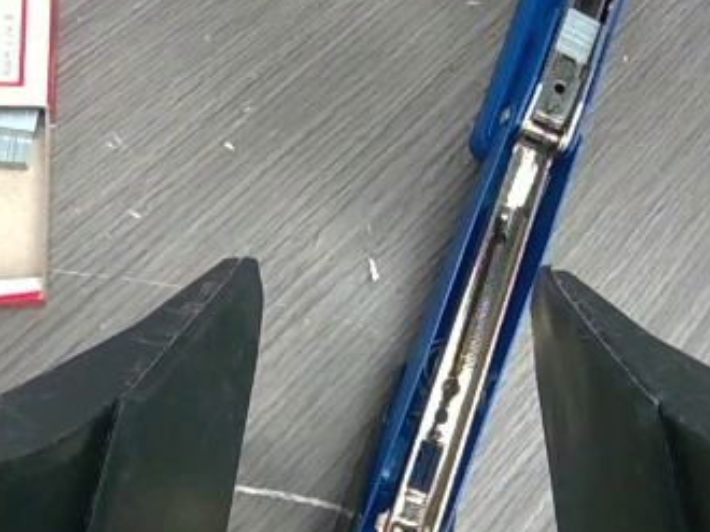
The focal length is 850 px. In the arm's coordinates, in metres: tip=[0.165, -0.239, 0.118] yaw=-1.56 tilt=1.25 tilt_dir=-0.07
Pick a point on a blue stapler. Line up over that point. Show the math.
Blue stapler: pixel (526, 136)
Going straight down, the gripper lands at: (307, 363)
Gap right in the picture ~ 0.058 m
Gap up in the picture ~ 0.064 m
Picture right, in the arm's axes = (cos(yaw), sin(yaw)) = (cos(-1.56), sin(-1.56)) = (0.011, -1.000)
Picture up, in the arm's axes = (-sin(yaw), cos(yaw)) = (1.000, 0.011)
Move = gap right * picture right + gap up * picture up = 0.058 * (0.011, -1.000) + 0.064 * (1.000, 0.011) = (0.065, -0.057) m
Goal = tip + move = (0.165, -0.239) + (0.065, -0.057) = (0.230, -0.296) m
Length of the move = sqrt(0.065**2 + (-0.057)**2) = 0.086 m
Lined up before the move (within 0.02 m)? 0.086 >= 0.02, so no
